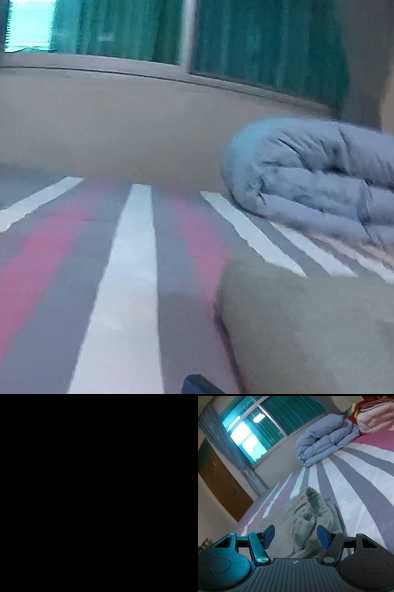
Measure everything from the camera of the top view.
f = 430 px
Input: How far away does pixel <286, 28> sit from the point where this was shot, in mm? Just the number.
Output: 1743
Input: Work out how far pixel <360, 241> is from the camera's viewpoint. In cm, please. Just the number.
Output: 92.2
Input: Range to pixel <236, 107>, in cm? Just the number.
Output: 170.3
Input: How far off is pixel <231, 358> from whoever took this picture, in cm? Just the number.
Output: 29.5
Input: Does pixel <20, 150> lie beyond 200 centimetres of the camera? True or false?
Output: False.
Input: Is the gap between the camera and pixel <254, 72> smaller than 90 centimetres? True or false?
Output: False.
